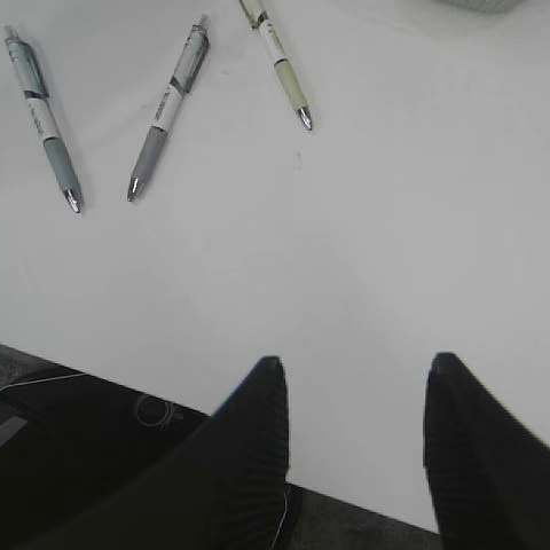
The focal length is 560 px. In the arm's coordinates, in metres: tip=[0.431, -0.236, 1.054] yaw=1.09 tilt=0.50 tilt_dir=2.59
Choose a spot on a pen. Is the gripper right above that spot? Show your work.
Pen: at (22, 56)
Where the gripper would land: (330, 316)
Error right in the picture ≈ -0.218 m
Error up in the picture ≈ 0.185 m
Picture right, in the arm's axes = (cos(yaw), sin(yaw)) = (cos(1.09), sin(1.09)) = (0.462, 0.887)
Picture up, in the arm's axes = (-sin(yaw), cos(yaw)) = (-0.887, 0.462)
Move = error right × picture right + error up × picture up = -0.218 × (0.462, 0.887) + 0.185 × (-0.887, 0.462) = (-0.265, -0.108) m
Goal = tip + move = (0.431, -0.236) + (-0.265, -0.108) = (0.166, -0.344) m
Distance to move = √((-0.265)² + (-0.108)²) = 0.286 m
Lined up (within 0.02 m)? 0.286 ≥ 0.02, so no
